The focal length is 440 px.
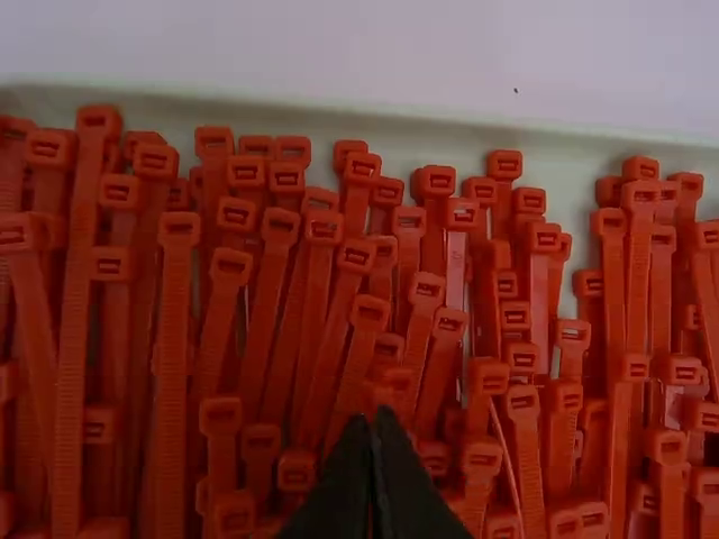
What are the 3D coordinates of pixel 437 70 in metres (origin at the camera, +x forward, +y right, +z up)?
(0.130, 0.020, 0.061)

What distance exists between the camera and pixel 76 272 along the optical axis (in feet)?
0.322

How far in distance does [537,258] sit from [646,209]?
0.038 meters

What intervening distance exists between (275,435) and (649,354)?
106mm

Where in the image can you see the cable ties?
[282, 316]

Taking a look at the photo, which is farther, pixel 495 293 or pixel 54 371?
pixel 495 293

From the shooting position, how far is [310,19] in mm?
125

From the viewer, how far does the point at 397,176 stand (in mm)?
122

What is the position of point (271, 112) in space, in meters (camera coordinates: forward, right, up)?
(0.114, -0.026, 0.042)

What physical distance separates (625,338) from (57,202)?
0.150 meters

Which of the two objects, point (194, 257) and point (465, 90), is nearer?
point (194, 257)

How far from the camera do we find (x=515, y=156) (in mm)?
125

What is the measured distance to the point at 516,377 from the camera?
0.377 feet

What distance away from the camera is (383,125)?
0.391ft

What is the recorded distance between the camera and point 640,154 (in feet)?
0.437

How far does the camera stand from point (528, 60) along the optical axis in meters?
0.136

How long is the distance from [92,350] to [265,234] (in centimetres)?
4.8
